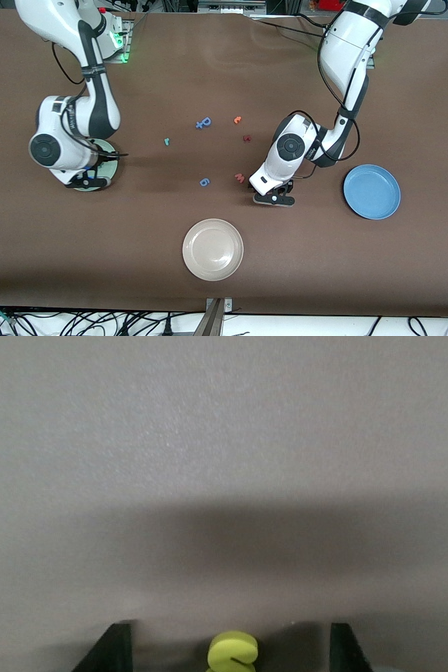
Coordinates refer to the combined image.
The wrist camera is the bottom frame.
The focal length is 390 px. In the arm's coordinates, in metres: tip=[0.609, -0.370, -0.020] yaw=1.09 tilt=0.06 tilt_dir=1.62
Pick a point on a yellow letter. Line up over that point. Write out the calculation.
Yellow letter: pixel (230, 667)
Going straight down, the gripper lands at: (230, 635)
Gap right in the picture ≈ -0.001 m
Gap up in the picture ≈ -0.007 m
Picture right, in the arm's axes = (cos(yaw), sin(yaw)) = (cos(1.09), sin(1.09)) = (0.462, 0.887)
Picture up, in the arm's axes = (-sin(yaw), cos(yaw)) = (-0.887, 0.462)
Move = gap right * picture right + gap up * picture up = -0.001 * (0.462, 0.887) + (-0.007) * (-0.887, 0.462) = (0.006, -0.004) m
New position = tip + move = (0.609, -0.370) + (0.006, -0.004) = (0.615, -0.374) m
Distance to move = sqrt(0.006^2 + (-0.004)^2) = 0.007 m
Lined up to begin with (within 0.02 m)? 0.007 < 0.02, so yes
